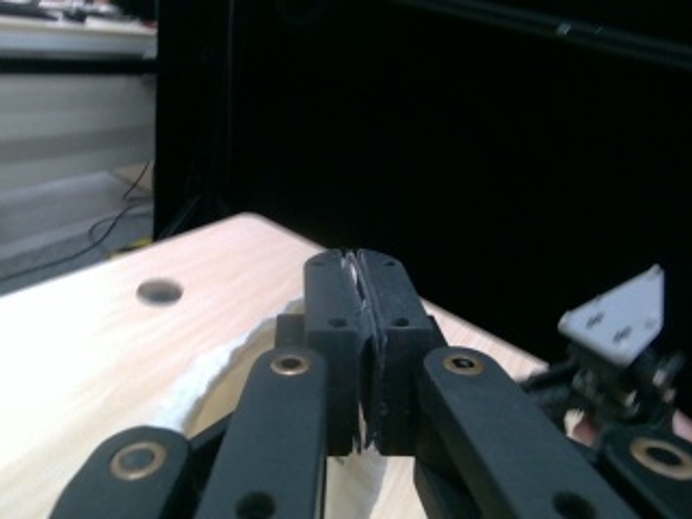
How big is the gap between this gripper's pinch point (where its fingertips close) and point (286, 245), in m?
0.57

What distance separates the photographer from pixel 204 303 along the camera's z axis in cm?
51.8

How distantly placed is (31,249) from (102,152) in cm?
42.7

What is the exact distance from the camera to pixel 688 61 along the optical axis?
88.6cm

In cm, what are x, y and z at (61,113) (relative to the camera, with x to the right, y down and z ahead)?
(-91.1, -46.8, 142.1)

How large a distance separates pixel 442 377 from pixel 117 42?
1.63 meters

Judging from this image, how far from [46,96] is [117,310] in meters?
1.25

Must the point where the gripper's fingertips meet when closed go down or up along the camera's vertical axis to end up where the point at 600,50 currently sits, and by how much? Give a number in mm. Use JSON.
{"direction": "up", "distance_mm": 409}

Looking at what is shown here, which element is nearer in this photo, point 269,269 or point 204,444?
point 204,444

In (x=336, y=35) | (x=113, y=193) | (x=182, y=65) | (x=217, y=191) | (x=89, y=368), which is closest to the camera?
(x=89, y=368)

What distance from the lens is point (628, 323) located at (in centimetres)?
33.8

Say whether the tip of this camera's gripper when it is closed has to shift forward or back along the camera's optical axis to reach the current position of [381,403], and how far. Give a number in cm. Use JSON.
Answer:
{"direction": "back", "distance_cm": 3.4}

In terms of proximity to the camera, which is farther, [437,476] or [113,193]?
[113,193]

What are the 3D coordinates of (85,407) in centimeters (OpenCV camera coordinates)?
(-21.1, 12.0, 36.2)

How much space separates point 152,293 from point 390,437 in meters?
0.48

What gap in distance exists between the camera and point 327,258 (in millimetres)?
111

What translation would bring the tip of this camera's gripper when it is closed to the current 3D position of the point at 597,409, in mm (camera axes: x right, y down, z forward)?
(178, 100, 235)

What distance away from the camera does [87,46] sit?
1308 mm

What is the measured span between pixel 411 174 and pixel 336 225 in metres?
0.28

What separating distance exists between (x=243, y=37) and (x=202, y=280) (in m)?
1.04

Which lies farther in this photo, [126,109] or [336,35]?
[126,109]

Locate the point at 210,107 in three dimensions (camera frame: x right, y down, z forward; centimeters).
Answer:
(-42.3, -47.5, 142.8)

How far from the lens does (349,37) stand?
1183mm

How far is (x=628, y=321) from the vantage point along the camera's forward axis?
33.8cm

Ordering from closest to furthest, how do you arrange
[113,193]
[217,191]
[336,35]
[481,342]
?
[481,342], [336,35], [217,191], [113,193]

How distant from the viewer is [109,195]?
2.03 m

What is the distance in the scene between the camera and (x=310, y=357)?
7.3cm
